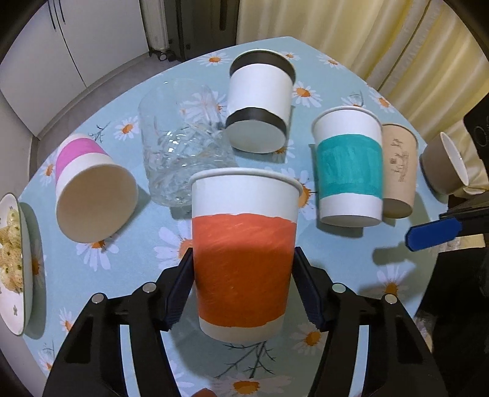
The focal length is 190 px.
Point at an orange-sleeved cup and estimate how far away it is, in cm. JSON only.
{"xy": [243, 210], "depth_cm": 8.7}
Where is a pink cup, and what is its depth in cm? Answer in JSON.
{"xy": [95, 191], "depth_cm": 10.1}
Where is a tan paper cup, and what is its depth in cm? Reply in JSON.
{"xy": [399, 142], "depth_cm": 13.6}
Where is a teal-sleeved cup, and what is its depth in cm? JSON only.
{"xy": [347, 134], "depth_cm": 12.6}
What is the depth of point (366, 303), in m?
0.066
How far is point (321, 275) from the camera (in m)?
0.085
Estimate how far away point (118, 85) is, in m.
0.783
